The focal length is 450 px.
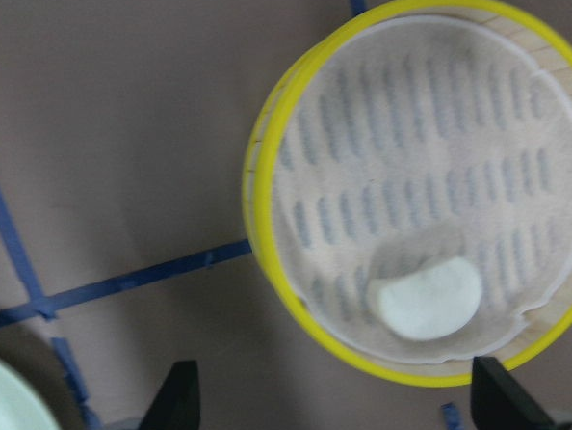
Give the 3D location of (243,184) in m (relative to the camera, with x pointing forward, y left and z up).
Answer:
(0.280, 0.027, 0.019)

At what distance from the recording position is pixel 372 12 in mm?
221

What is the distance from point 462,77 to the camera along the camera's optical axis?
27.0 centimetres

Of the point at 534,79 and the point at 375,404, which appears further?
the point at 375,404

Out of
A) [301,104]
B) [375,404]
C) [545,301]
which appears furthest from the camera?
[375,404]

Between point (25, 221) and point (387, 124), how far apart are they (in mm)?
223

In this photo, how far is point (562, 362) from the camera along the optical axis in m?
0.348

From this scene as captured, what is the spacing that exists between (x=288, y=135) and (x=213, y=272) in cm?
10.2

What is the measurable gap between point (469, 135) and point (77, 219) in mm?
246

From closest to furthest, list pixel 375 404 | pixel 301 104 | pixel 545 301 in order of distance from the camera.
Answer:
pixel 301 104 < pixel 545 301 < pixel 375 404

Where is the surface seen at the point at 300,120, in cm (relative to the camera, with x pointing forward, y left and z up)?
(25.4, -0.9, 5.4)

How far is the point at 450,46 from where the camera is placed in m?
0.263

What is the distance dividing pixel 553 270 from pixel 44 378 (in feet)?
1.092

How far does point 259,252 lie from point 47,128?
5.67 inches

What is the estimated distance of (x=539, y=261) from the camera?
0.296 meters

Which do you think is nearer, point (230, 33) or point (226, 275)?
point (230, 33)

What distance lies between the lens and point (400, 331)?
28.4 cm

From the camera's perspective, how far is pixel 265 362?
12.05 inches

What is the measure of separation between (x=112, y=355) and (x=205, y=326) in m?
0.061

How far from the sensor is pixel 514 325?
28.5cm

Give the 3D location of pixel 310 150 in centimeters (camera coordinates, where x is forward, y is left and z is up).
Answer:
(26.0, -1.4, 3.7)

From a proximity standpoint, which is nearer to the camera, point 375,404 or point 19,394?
point 19,394

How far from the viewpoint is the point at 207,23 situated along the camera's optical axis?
267 millimetres
